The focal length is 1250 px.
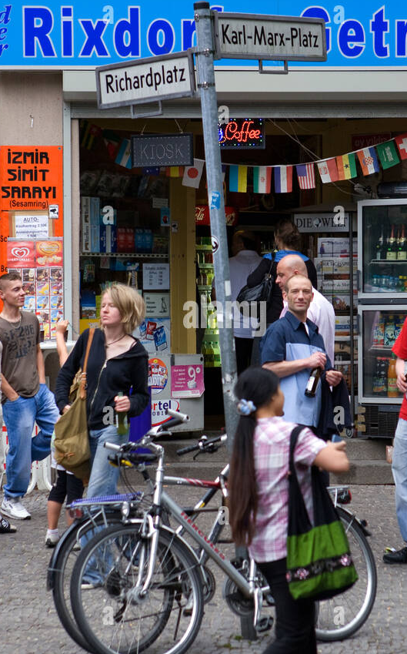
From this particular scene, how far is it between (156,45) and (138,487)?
13.5ft

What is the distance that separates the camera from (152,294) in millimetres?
13607

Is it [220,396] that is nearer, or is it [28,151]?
[28,151]

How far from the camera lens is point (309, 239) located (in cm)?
1379

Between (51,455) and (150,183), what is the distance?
352 centimetres

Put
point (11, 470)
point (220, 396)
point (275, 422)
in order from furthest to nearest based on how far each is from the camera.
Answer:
1. point (220, 396)
2. point (11, 470)
3. point (275, 422)

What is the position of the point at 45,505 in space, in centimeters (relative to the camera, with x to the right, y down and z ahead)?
(-142, 161, 1125)

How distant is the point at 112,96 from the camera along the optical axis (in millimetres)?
7426

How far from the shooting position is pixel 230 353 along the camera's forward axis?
6.77 metres

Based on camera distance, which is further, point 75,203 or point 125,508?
point 75,203

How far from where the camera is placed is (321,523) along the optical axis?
4.99m

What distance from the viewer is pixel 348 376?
13.4 meters

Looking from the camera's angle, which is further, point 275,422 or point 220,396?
point 220,396

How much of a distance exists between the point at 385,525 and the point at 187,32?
4.98m

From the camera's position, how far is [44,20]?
11.7 metres

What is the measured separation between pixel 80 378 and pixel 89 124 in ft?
17.2

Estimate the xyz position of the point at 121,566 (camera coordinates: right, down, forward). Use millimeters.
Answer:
(-403, 1181, 6145)

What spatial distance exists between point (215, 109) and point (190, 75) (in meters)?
0.23

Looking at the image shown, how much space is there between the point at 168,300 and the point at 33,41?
3.32 meters

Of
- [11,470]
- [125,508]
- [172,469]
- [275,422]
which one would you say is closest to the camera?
[275,422]

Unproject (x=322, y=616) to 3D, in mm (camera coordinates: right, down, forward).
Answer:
(639, 1549, 6644)

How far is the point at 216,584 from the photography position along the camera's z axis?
21.3ft

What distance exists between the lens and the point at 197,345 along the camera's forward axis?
45.5 feet
